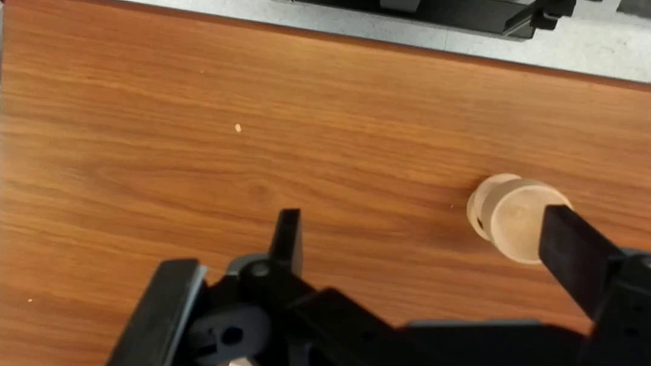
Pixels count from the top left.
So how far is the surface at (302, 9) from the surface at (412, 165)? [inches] 34
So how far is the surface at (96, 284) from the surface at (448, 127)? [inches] 12
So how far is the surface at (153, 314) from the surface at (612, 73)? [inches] 50
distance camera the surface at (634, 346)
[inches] 3
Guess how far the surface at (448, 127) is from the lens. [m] 0.31
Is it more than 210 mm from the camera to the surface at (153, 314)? nope
